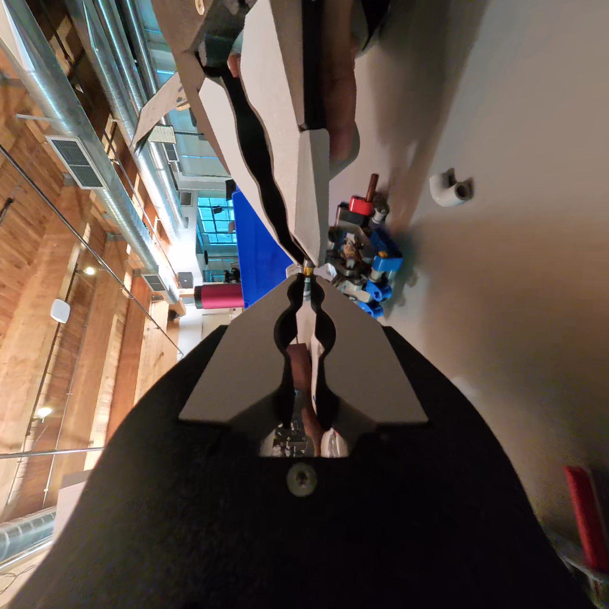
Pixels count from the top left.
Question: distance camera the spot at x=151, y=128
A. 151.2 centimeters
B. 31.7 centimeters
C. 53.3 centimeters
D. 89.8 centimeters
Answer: D.

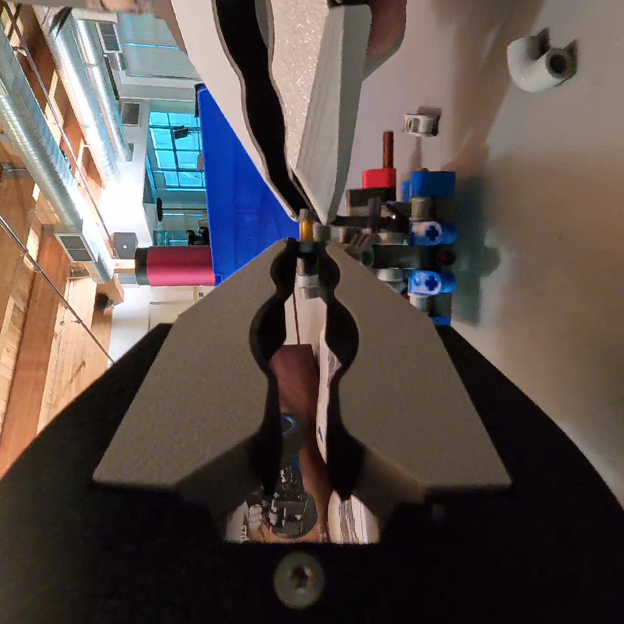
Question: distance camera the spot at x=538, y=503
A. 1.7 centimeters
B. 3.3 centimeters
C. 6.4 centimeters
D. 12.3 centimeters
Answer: C.

